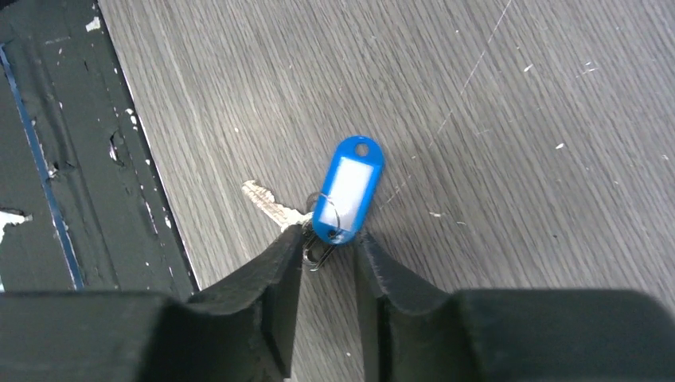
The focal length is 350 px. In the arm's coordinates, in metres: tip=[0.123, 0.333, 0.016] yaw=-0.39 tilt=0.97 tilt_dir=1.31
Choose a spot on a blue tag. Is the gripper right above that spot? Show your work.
Blue tag: at (357, 163)
Going straight down, the gripper lands at: (326, 236)
Error right in the image ≈ 0.014 m
Error up in the image ≈ 0.032 m
Image right, in the arm's axes = (cos(yaw), sin(yaw)) = (cos(-0.39), sin(-0.39)) = (0.925, -0.380)
Image up, in the arm's axes = (-sin(yaw), cos(yaw)) = (0.380, 0.925)
Move = error right · image right + error up · image up = 0.014 · (0.925, -0.380) + 0.032 · (0.380, 0.925) = (0.025, 0.024) m
Target = tip + move = (0.123, 0.333) + (0.025, 0.024) = (0.148, 0.357) m
Distance to move = √(0.025² + 0.024²) = 0.035 m
Lined up (within 0.02 m)? 0.035 ≥ 0.02, so no
